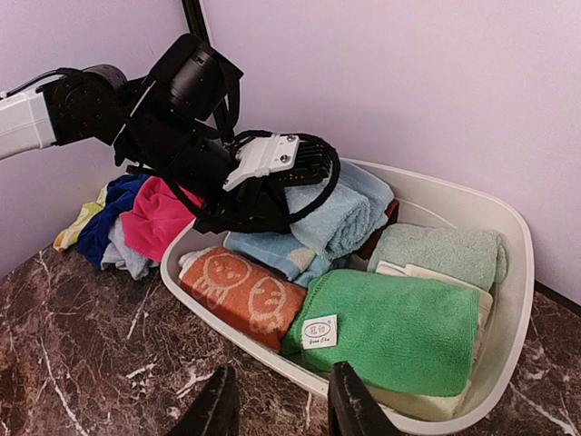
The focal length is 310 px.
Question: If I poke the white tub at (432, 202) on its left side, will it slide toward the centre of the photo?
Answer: No

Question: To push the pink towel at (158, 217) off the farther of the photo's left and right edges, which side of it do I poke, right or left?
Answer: Left

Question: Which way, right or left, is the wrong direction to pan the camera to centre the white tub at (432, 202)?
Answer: Left

